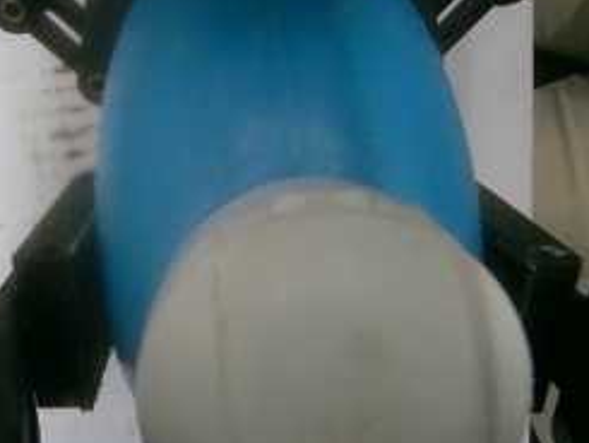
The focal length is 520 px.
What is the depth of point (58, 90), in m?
0.275
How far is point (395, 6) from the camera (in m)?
0.072
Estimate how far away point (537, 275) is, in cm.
7.3
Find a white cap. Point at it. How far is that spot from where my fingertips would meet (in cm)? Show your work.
Where the fingertips would meet: at (263, 220), depth ≈ 11.4 cm
White cap: at (332, 359), depth ≈ 5.4 cm
Forward = object depth - fingertip depth = 5.4 - 11.4 = -6.0 cm
Right of the fingertips ≈ 0.2 cm
Down from the fingertips ≈ 1.0 cm
Straight-line distance = √(forward² + right² + down²) = √((-6.0)² + 0.2² + 1.0²) = 6.1 cm
